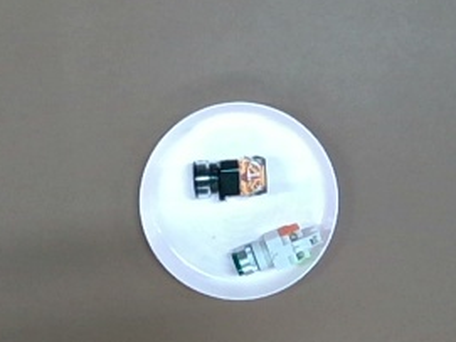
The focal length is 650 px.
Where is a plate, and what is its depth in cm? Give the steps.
Location: (194, 235)
Edge pixels: (140, 201), (337, 201)
Apparent size = 337 - 140 = 197 px
Actual size ≈ 18.6 cm
Distance from the camera = focal length · actual size / apparent size = 650 · 18.6 / 197 = 61.4 cm
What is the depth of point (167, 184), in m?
0.622
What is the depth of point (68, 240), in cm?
63.8
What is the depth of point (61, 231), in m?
0.636
